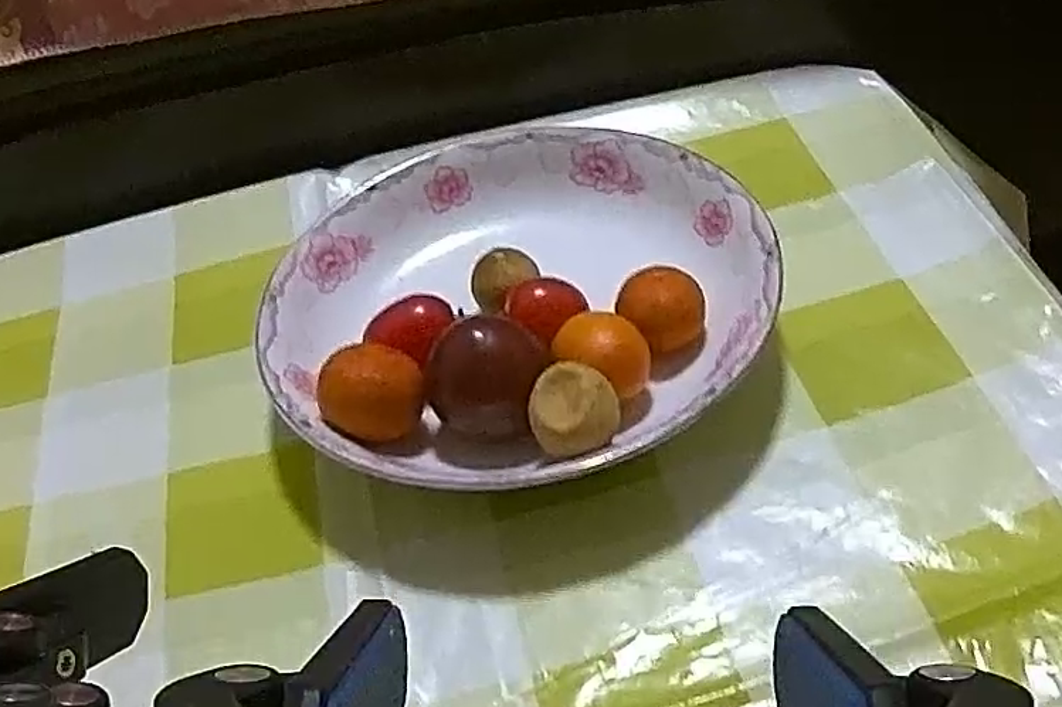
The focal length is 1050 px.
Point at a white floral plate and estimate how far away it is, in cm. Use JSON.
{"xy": [593, 201], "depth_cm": 41.4}
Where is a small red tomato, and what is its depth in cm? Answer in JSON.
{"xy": [413, 323], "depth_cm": 34.9}
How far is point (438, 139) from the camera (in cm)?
47.9
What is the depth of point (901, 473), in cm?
32.2
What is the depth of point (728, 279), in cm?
36.7
